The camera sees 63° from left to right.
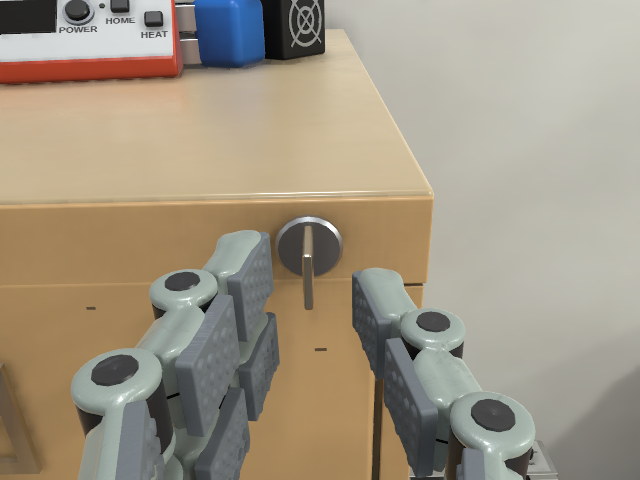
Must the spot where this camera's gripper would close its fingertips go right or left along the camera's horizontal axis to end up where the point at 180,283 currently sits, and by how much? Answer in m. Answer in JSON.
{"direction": "left", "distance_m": 0.029}

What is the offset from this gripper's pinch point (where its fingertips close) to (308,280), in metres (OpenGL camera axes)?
(-0.002, 0.008, -0.015)

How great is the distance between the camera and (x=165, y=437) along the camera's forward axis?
0.309ft

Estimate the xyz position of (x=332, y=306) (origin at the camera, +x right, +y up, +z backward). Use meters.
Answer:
(0.005, -0.025, -0.195)

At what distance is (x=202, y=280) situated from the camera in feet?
0.384

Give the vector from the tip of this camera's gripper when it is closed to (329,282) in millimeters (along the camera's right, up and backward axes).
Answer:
(5, 5, -46)

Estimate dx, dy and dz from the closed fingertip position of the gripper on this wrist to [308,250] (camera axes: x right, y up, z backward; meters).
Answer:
(-0.002, 0.017, -0.014)

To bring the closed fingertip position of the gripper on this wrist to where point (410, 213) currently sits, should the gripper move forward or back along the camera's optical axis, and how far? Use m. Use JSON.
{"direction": "forward", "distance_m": 0.035}

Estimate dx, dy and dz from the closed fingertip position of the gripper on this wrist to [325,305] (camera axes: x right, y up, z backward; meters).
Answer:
(0.004, -0.004, -0.050)

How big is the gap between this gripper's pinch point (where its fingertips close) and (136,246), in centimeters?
7.7

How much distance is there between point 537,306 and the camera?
1.051m

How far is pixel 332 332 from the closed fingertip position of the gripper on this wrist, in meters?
0.058

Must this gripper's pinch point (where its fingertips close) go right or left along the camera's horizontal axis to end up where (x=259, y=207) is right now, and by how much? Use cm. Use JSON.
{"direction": "left", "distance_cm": 1.9}

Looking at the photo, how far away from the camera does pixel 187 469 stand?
107 millimetres

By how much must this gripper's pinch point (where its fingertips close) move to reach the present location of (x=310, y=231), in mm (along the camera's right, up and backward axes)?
(-1, 23, -27)

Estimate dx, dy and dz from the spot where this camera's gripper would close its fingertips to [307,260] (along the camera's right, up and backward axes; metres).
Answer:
(-0.002, 0.014, -0.012)

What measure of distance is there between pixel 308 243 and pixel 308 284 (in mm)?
13

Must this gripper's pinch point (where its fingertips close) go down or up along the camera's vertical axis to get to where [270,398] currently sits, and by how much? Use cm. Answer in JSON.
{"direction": "down", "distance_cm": 4.5}
